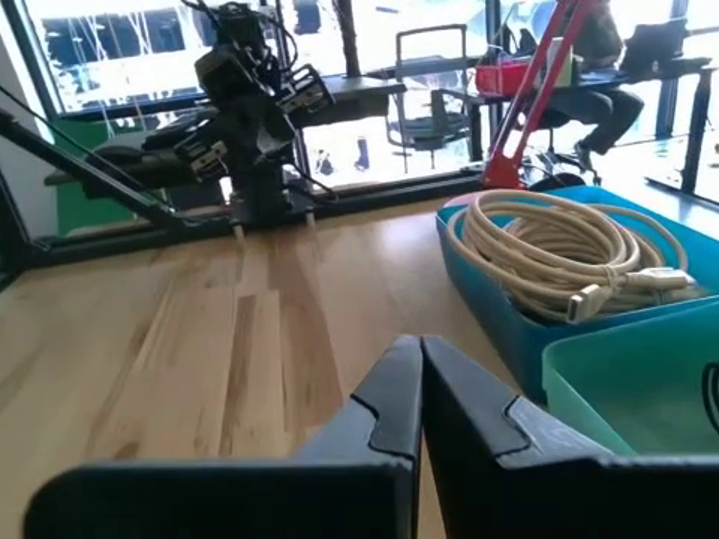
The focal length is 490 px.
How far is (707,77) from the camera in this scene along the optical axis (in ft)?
8.776

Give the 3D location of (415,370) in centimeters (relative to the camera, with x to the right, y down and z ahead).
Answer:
(1.0, 1.8, 8.4)

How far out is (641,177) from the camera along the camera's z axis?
3.314m

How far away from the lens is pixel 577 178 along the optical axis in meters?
0.654

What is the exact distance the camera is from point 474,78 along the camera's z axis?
2.520 metres

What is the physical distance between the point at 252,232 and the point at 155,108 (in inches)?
123.37

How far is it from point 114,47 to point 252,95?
3363 mm

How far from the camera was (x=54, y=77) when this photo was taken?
10.895ft

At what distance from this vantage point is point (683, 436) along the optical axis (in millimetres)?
282

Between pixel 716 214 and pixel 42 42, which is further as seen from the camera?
pixel 42 42

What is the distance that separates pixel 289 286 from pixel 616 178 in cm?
343.7

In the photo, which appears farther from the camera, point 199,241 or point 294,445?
point 199,241

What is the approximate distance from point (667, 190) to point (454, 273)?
10.782 feet

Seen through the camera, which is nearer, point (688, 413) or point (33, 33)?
point (688, 413)

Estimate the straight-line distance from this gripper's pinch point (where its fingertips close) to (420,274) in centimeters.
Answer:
43.1

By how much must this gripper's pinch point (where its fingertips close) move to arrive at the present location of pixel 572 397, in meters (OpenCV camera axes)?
(0.094, 0.047, 0.135)

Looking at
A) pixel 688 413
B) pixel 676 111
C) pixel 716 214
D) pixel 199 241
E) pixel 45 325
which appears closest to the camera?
pixel 688 413

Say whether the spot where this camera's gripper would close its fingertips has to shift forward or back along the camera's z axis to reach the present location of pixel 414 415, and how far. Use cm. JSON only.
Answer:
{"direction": "back", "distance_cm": 4.0}

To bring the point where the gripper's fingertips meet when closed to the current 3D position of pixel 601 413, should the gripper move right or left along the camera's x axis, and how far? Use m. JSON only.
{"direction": "right", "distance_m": 0.134}

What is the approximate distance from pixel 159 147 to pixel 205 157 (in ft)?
2.181

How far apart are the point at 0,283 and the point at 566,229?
70.5 centimetres

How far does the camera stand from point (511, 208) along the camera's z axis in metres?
0.421

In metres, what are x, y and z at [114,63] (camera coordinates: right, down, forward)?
(-1.639, -1.380, 3.304)

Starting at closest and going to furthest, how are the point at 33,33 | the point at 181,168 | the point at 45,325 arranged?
the point at 45,325 < the point at 181,168 < the point at 33,33

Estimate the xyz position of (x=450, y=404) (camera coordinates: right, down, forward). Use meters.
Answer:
(0.014, 0.022, 0.076)

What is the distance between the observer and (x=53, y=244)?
73.7 centimetres

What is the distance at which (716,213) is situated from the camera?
2665mm
